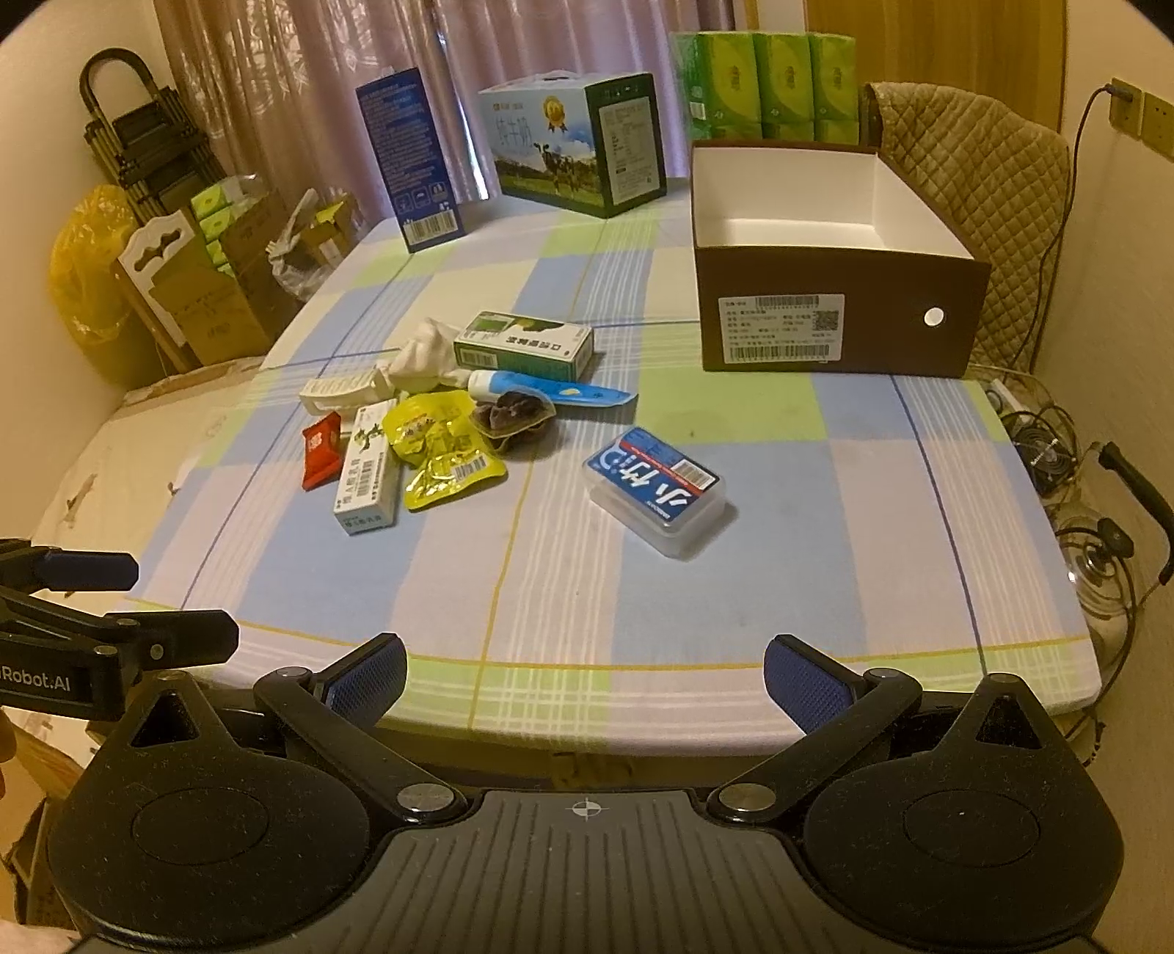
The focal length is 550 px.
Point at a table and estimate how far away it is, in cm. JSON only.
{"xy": [734, 588], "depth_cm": 31.8}
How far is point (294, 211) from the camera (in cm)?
121.8
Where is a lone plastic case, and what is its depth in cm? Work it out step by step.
Pixel: (657, 492)
Edges: (603, 447), (709, 530)
Size in pixels = √((709 − 603)² + (530 − 447)²) = 135 px
Real size ≈ 8.8 cm
Distance from the camera = focal length × real size / size in pixels = 550 × 8.8 / 135 = 35.9 cm
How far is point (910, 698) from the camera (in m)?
0.075
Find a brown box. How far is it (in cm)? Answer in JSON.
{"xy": [830, 294], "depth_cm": 36.9}
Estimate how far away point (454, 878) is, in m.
0.044
